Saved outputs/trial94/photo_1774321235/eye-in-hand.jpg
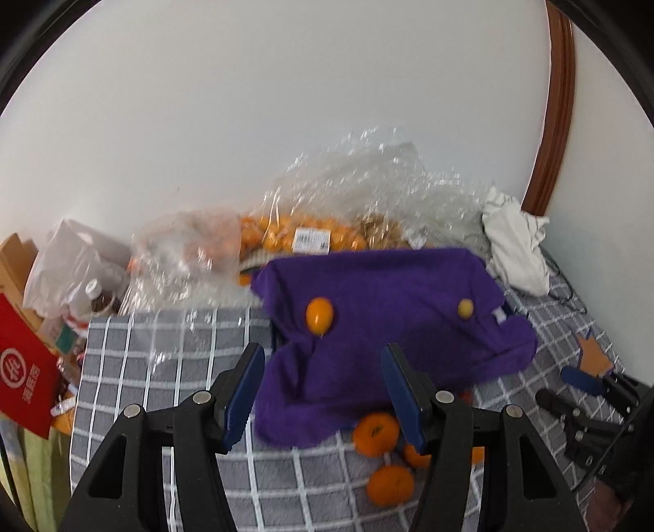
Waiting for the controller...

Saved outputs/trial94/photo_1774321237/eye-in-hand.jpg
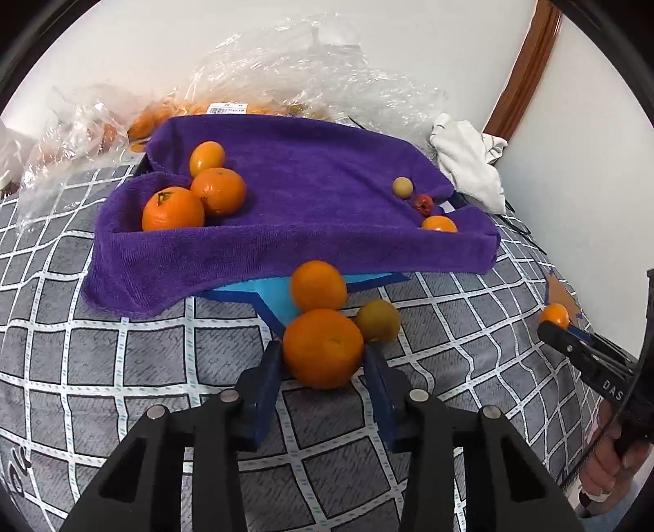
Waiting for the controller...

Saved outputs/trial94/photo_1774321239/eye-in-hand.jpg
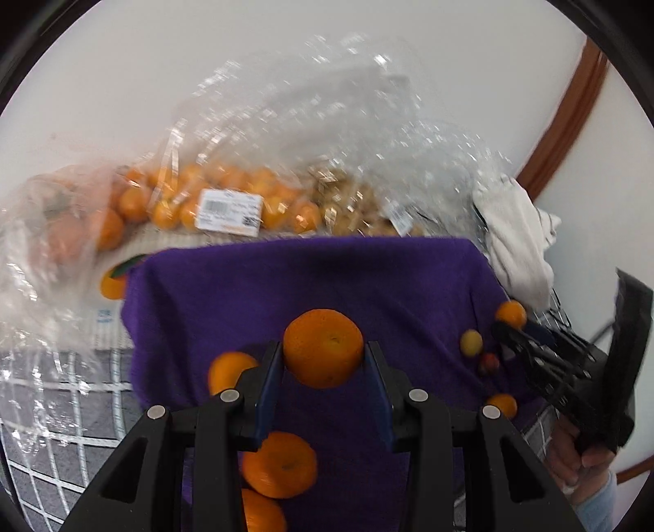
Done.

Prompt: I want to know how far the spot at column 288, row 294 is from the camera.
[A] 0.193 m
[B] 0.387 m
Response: A

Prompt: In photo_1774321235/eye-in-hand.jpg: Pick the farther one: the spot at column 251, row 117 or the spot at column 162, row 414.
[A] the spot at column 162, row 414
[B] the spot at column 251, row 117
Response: B

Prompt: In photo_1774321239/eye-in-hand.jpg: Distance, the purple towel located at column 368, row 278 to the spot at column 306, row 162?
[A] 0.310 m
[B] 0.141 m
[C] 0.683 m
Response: B

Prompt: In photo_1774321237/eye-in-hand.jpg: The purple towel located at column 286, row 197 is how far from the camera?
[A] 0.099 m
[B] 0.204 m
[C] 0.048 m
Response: B

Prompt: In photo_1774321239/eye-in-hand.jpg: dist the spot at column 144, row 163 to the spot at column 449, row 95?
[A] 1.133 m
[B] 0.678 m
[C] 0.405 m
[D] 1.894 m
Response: C

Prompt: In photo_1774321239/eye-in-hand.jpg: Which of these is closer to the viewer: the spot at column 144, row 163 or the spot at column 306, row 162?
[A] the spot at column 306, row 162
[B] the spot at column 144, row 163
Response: B

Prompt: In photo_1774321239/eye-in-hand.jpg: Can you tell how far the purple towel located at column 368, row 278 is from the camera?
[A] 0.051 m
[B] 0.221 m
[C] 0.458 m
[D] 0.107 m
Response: B

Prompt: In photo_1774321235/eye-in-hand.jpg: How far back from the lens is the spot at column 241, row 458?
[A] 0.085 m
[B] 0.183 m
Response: B

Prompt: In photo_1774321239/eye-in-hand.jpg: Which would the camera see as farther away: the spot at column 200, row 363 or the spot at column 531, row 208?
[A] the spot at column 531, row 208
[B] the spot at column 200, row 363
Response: A

